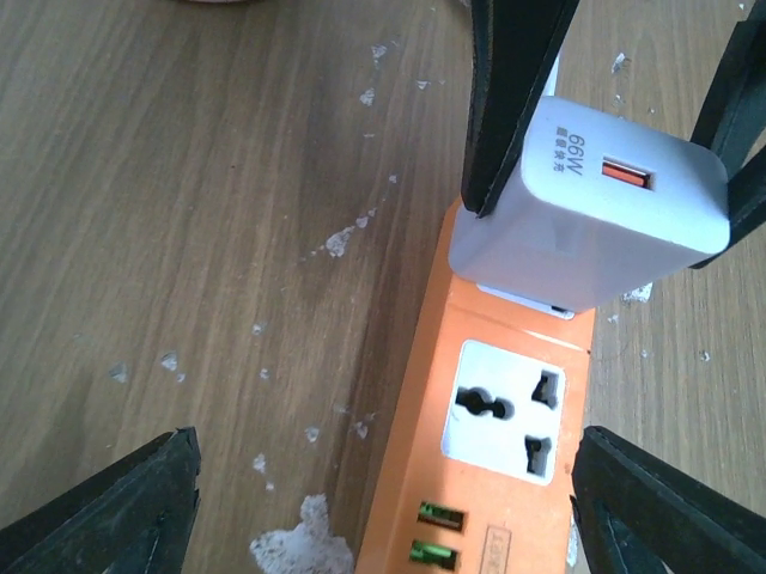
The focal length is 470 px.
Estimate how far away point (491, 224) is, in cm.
11.4
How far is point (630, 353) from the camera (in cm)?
18.2
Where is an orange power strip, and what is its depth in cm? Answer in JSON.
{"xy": [453, 513], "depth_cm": 12.4}
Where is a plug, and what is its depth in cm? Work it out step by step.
Pixel: (613, 203)
Opposite edges: (505, 187), (712, 256)
Span in pixels = sqrt((712 - 505)^2 + (256 - 187)^2) = 218 px
Physical span: about 4.8 cm
Distance from the camera = focal length * physical span / span in pixels = 470 * 4.8 / 218 = 10.3 cm
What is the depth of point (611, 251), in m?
0.108
